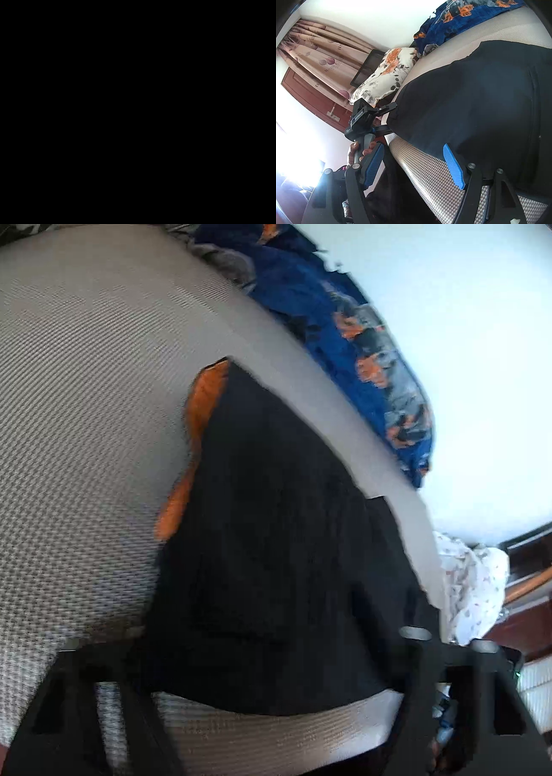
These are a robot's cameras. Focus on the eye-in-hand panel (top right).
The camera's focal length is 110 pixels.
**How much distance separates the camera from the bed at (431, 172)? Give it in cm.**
It's about 14.1 cm away.

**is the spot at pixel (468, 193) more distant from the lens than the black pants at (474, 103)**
no

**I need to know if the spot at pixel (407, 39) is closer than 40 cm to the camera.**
no

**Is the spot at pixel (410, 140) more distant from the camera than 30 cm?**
no

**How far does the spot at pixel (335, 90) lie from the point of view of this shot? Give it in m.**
Maybe 0.825 m.

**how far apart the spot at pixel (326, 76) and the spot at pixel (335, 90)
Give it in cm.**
About 21.2 cm.

